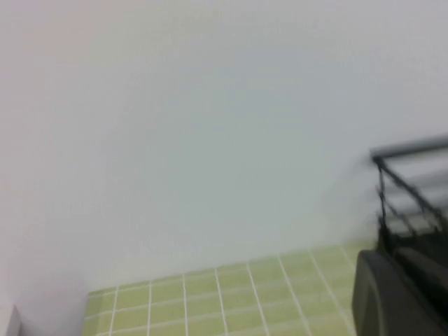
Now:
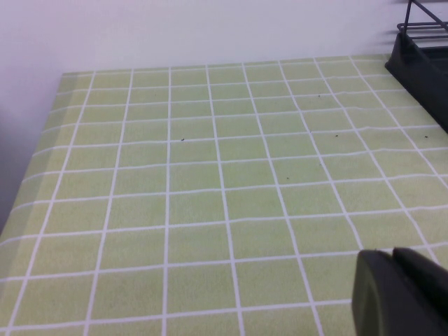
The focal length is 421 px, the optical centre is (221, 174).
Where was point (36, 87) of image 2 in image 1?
[65, 307]
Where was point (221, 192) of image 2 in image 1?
out of view
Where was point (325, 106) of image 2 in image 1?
[327, 311]
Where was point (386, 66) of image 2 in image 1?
[374, 256]
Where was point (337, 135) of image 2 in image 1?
out of view
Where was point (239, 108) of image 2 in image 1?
[249, 321]
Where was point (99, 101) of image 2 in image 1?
[123, 324]
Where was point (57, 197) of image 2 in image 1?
out of view
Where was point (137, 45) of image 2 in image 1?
[154, 262]
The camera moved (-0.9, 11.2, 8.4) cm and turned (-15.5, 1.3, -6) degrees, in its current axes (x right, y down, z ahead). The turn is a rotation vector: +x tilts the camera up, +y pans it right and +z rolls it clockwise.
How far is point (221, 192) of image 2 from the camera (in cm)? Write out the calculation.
Same point in image 1: out of view, so can't triangulate
Estimated depth ≈ 36.6 cm
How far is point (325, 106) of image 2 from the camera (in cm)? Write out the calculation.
Same point in image 1: (327, 311)
Lens distortion: small
Without the rotation = (327, 311) rotated by (15.5, -1.3, 6) degrees = (303, 201)
Shift in y = 201 − 106 = 95 px
Pixels from centre = 201 − 174 = 27 px
Depth = (focal length × move down − pixels from centre × move ahead) / shift = (421 × 11.2 − 27 × 8.4) / 95 = (4715.2 − 226.8) / 95 = 4488.4 / 95 = 47.2 cm
